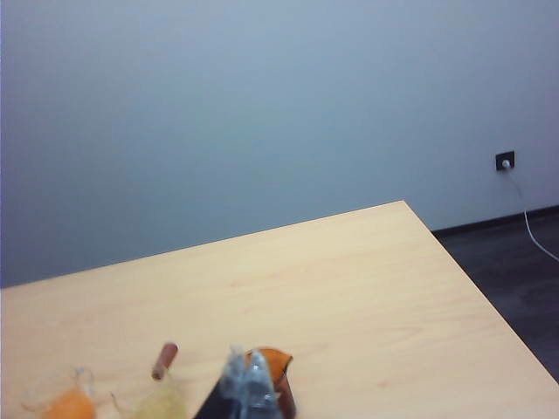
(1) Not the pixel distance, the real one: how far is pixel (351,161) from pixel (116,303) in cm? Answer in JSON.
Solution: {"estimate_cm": 137}
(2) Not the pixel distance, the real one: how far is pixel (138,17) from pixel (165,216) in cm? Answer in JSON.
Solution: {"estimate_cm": 83}
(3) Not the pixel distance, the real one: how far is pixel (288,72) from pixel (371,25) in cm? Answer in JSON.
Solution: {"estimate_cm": 38}
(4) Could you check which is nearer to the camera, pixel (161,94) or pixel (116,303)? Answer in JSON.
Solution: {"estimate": "pixel (116,303)"}
